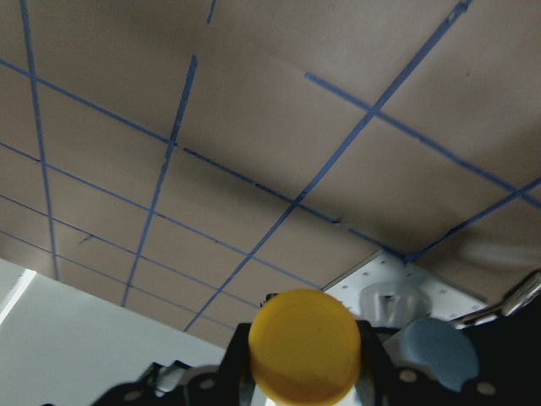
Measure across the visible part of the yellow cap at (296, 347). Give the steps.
Real size: about 3.9 cm
Opposite edges: (249, 347), (360, 347)
Size in pixels = 360 - 249 = 111 px
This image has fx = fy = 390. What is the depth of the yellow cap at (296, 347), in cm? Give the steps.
Depth = focal length * real size / size in pixels = 390 * 3.9 / 111 = 13.7 cm
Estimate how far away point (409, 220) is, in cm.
66.7
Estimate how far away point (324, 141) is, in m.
0.581
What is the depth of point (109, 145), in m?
0.712
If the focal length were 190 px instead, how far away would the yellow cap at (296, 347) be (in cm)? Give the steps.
Depth = focal length * real size / size in pixels = 190 * 3.9 / 111 = 6.7 cm
